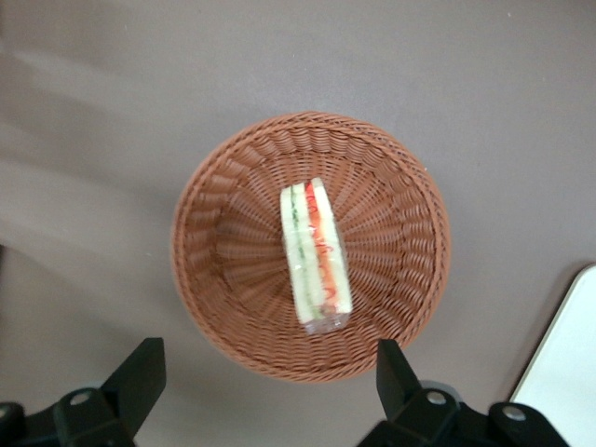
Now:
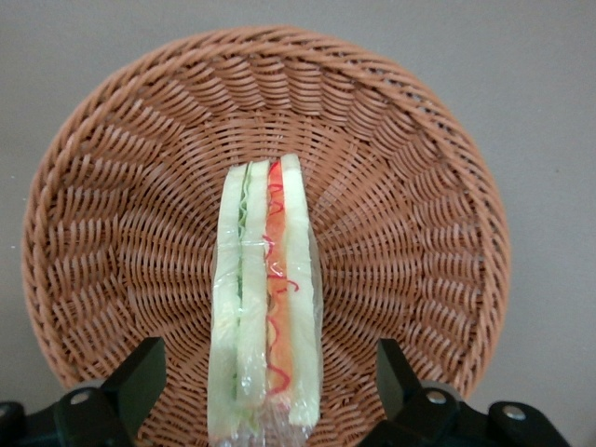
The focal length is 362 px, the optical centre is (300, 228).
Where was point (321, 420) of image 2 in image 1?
[353, 336]
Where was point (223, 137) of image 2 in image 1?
[273, 171]
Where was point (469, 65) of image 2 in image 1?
[416, 108]
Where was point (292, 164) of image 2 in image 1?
[318, 183]
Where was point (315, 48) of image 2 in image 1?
[325, 121]
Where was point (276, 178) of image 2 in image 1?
[310, 192]
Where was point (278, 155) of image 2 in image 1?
[308, 178]
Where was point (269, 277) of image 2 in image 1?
[316, 246]
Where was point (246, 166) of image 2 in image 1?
[290, 187]
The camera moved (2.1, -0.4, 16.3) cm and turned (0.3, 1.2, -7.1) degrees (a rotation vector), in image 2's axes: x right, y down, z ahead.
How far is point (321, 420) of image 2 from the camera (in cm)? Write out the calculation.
Same point in image 1: (353, 336)
Lens distortion: small
With the camera's turn undone = (353, 336) rotated by (-0.3, -1.2, 7.1) degrees = (332, 343)
Disparity in y = 343 - 420 = -77 px
Pixels from centre = 343 - 228 = 115 px
Depth = (focal length · move down - pixels from centre · move ahead) / disparity = (362 · (-0.4) - 115 · 16.3) / (-77) = (-144.8 - 1874.5) / (-77) = -2019.3 / (-77) = 26.2 cm
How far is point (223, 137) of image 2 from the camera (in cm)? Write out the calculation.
Same point in image 1: (273, 171)
Lens distortion: small
With the camera's turn undone = (273, 171) rotated by (-0.3, -1.2, 7.1) degrees = (273, 169)
Disparity in x = 273 - 223 = 50 px
Pixels from centre = 273 - 300 = -27 px
Depth = (focal length · move right - pixels from centre · move ahead) / disparity = (362 · 2.1 - (-27) · 16.3) / 50 = (760.2 - (-440.1)) / 50 = 1200.3 / 50 = 24.0 cm
